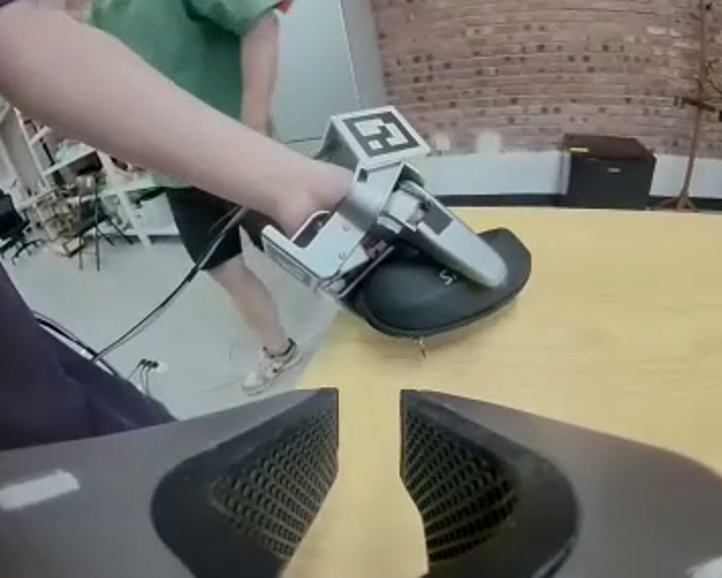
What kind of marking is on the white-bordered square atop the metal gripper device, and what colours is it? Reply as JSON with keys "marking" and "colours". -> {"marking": "blocky square fiducial-style pattern", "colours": ["black", "white"]}
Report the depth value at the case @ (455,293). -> 21.9 cm
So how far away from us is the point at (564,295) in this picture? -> 28.8 cm
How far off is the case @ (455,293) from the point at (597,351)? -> 14.9 cm
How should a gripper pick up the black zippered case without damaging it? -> Grip it gently but firmly across its body, keeping clear of the zipper and its pull.
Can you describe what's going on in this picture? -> Someone reaches in from the left with a metal gripper device on their hand, holding a dark zippered case at the edge of a light wooden table. Another person in a green top and dark shorts stands behind, in a room with a brick wall and cluttered shelves. The dark, textured jaws of the camera's own gripper fill the bottom of the view.
